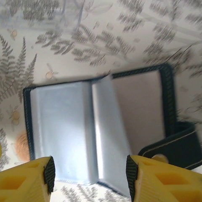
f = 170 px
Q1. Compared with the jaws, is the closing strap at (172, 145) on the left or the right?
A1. right

